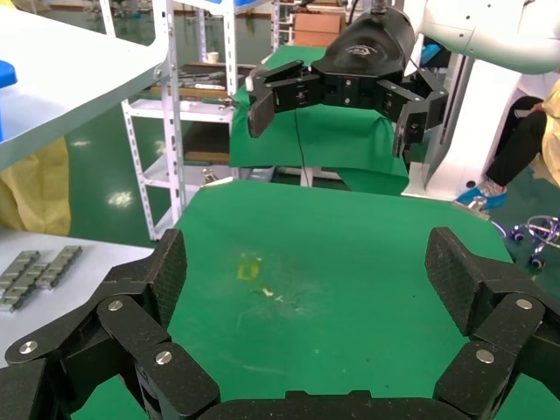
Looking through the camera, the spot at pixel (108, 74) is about 1.6 feet away.
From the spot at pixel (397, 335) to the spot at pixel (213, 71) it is 5.2 feet.
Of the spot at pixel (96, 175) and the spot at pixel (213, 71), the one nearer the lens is the spot at pixel (213, 71).
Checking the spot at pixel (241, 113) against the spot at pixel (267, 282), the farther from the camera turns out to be the spot at pixel (241, 113).
